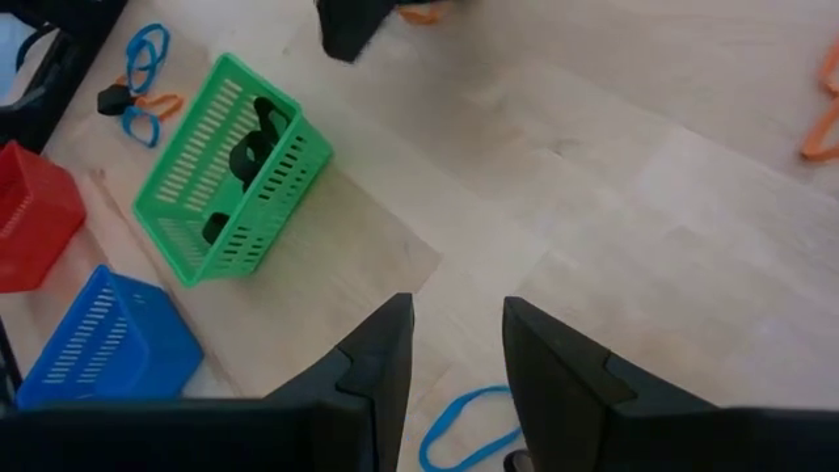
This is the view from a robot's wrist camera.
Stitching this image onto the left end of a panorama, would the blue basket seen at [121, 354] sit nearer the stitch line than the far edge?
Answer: No
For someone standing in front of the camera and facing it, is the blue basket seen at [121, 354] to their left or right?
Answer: Right
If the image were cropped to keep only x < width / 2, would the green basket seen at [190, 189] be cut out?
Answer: No
